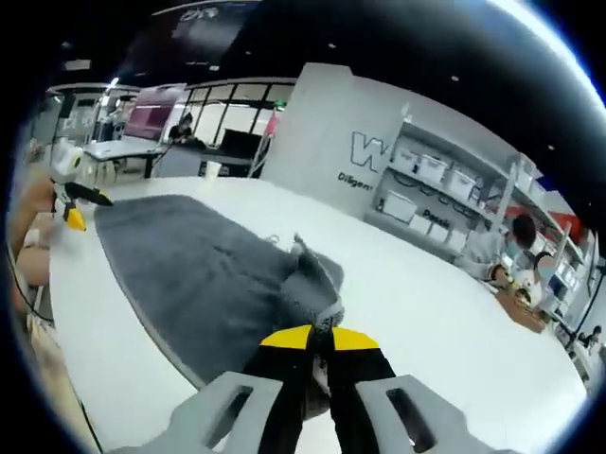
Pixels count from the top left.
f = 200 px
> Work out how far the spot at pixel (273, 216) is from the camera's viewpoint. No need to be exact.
Roughly 26 inches from the viewpoint.
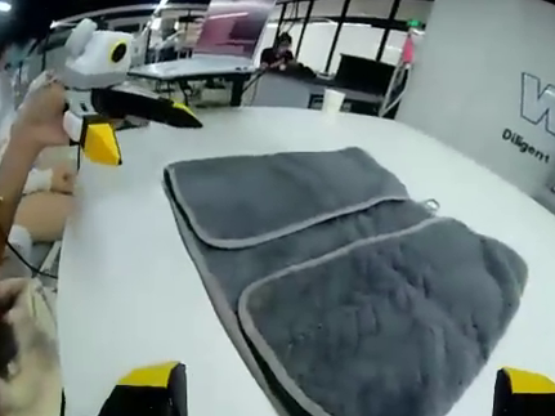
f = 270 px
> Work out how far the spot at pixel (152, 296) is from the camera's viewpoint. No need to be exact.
Roughly 7 inches from the viewpoint.
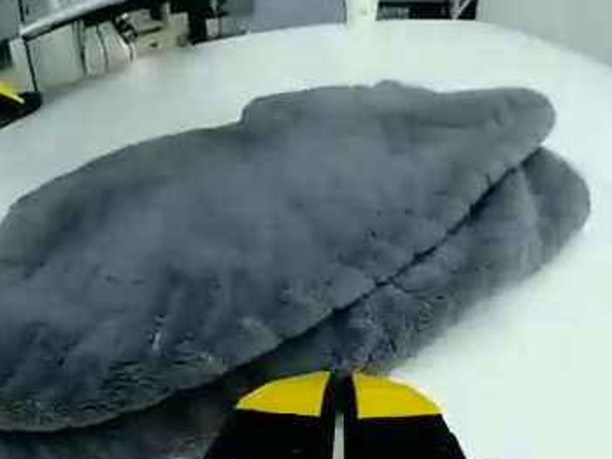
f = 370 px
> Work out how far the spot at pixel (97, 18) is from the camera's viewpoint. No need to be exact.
Roughly 15 inches from the viewpoint.
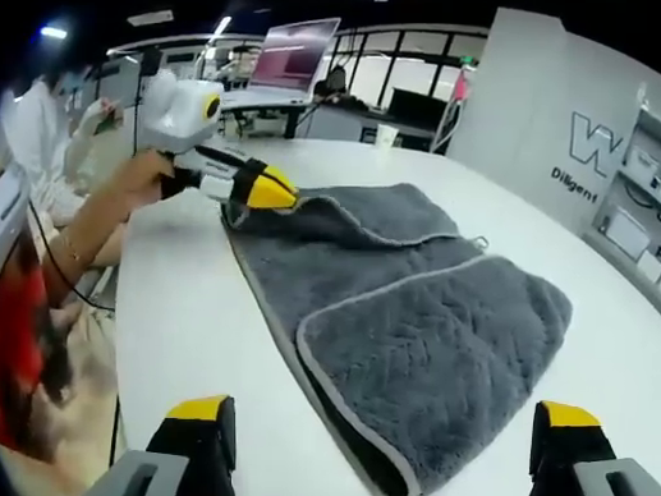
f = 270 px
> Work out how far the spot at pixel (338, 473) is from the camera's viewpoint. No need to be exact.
Roughly 5 inches from the viewpoint.
